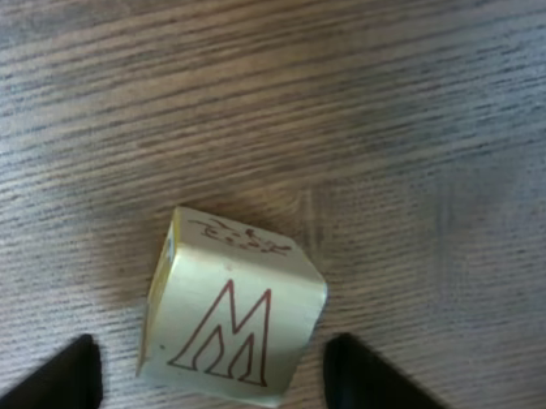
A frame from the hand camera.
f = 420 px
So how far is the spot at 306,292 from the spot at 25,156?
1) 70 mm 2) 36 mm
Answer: 1
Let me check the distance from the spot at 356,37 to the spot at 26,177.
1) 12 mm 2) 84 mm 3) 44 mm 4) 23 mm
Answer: 2
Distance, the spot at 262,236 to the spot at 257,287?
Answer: 22 mm
